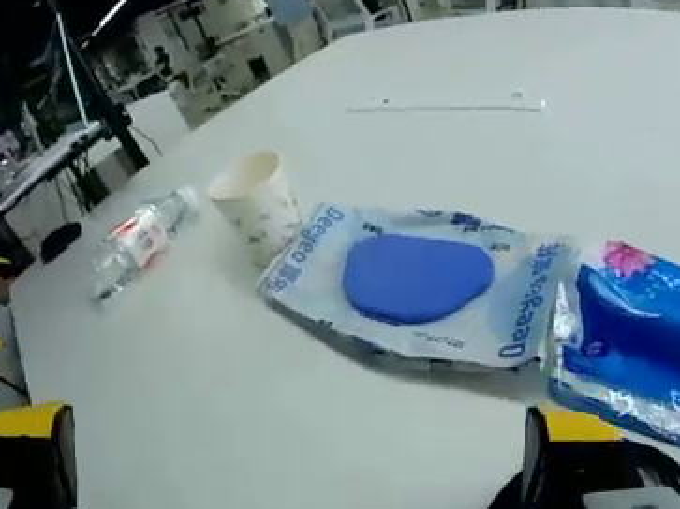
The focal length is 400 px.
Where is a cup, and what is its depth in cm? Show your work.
Position in the image: (251, 195)
Edges: (234, 226), (289, 187)
Span in the image = √((289 − 234)² + (226 − 187)²) = 67 px
Physical span ≈ 5.3 cm
Depth = focal length × physical span ÷ span in the image = 400 × 5.3 ÷ 67 = 31.6 cm
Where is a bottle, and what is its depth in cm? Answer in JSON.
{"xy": [147, 232], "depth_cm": 42.5}
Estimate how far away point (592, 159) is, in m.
0.269
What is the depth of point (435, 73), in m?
0.567
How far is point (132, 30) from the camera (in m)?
4.688
